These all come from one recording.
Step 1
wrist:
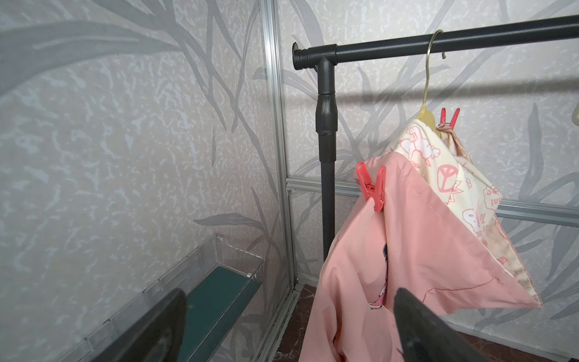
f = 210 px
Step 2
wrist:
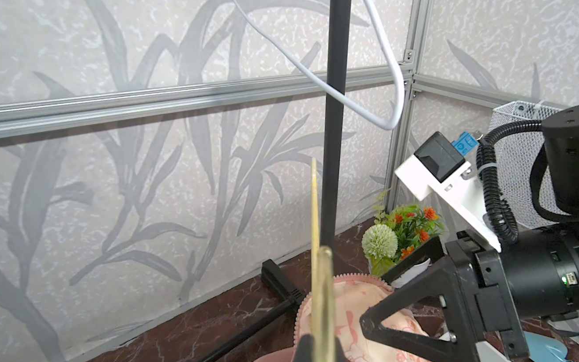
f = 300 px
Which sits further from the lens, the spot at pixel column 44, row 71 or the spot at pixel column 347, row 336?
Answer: the spot at pixel column 44, row 71
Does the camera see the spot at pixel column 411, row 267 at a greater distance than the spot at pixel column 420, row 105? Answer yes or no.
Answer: no
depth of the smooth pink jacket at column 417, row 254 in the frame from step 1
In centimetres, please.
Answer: approx. 26.5 cm
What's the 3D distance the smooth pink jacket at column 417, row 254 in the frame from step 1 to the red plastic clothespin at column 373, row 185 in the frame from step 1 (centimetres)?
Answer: approx. 10.8 cm
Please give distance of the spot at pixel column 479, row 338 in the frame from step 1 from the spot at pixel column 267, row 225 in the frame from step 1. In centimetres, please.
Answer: approx. 68.2 cm
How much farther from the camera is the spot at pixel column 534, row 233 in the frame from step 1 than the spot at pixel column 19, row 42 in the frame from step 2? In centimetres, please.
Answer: 10.4 cm
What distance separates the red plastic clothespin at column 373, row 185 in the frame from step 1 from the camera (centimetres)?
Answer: approx. 24.1 cm
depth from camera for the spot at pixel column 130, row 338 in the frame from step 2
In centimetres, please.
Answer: approx. 57.0 cm
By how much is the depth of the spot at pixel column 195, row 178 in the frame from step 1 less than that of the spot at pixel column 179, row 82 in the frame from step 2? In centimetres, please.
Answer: 9.1 cm
